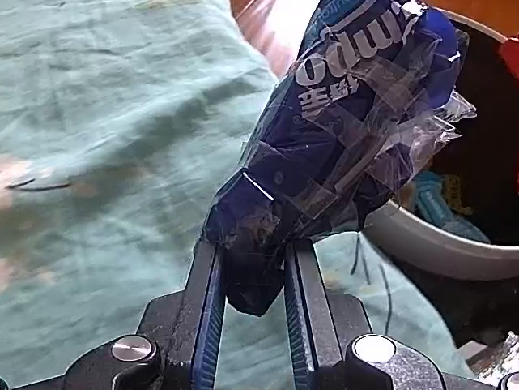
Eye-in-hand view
- Would the blue wrapper have to move rightward in the picture to reach its centre?
- no
- Tapping the blue wrapper on its right edge sends it which way, toward the centre or away from the centre of the image?
- toward the centre
